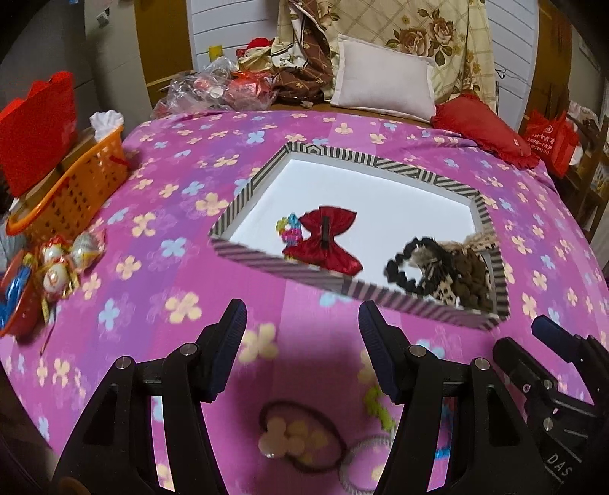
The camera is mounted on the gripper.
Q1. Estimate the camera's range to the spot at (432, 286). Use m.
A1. 0.218

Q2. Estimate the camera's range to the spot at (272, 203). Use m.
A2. 0.312

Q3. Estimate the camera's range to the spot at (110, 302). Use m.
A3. 0.214

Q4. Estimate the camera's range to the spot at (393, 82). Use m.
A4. 0.654

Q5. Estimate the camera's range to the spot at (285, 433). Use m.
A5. 0.144

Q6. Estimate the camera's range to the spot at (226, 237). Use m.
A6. 0.264

